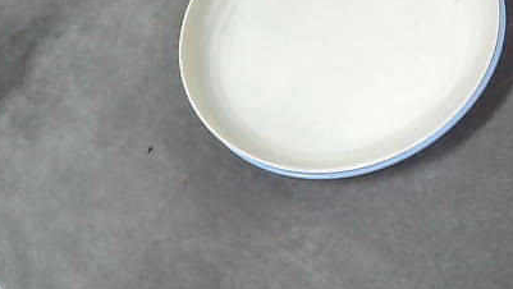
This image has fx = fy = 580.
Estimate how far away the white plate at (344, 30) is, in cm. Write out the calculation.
Real size ≈ 21.0 cm
Edge pixels: (181, 40), (502, 40)
Size in pixels = 502 - 181 = 321 px
Depth = focal length · real size / size in pixels = 580 · 21.0 / 321 = 37.9 cm
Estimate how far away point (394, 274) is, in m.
0.34
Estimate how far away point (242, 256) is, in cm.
37.5
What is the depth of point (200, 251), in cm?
38.7
